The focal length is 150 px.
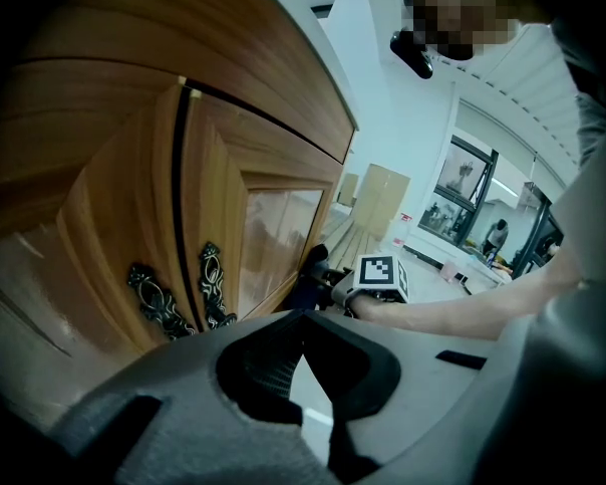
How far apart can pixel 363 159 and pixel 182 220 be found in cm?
244.1

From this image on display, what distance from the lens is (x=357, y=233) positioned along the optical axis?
1905mm

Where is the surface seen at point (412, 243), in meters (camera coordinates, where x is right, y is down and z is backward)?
(1.676, 0.028, -2.032)

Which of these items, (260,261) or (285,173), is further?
(260,261)

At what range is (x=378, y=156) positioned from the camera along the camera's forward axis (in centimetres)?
186.0

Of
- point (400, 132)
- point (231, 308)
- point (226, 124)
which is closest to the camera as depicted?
point (226, 124)

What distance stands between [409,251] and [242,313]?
8.477ft

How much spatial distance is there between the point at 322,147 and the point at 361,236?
183.6cm

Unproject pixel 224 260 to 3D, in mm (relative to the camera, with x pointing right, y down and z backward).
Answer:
(-60, 14, -108)

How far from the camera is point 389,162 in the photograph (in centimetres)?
182.3

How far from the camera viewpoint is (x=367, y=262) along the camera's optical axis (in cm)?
23.6

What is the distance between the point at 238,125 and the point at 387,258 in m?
0.249

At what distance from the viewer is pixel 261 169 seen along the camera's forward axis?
0.100 meters

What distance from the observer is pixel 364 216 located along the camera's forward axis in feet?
7.246

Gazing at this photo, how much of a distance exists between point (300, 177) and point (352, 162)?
7.596 feet

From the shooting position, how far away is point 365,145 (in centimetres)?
187.9

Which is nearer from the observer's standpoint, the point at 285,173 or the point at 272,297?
the point at 285,173

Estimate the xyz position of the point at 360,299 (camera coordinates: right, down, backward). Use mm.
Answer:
(83, 83, -206)

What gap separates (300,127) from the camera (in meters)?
0.114

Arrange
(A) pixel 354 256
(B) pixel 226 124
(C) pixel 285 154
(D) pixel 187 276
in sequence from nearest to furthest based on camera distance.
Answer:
(B) pixel 226 124, (D) pixel 187 276, (C) pixel 285 154, (A) pixel 354 256

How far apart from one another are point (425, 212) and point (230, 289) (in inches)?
107.53

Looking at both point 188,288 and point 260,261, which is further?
point 260,261

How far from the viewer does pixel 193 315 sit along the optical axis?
3.79 inches
